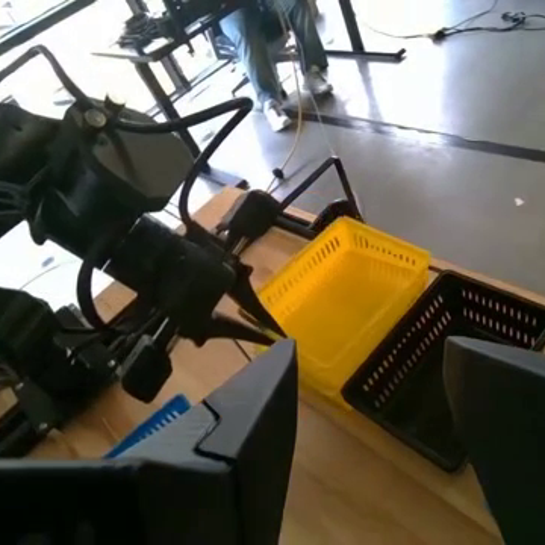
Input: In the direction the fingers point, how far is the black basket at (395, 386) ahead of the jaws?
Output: approx. 32.1 centimeters
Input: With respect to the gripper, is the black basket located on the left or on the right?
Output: right
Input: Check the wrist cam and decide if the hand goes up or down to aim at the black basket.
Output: down
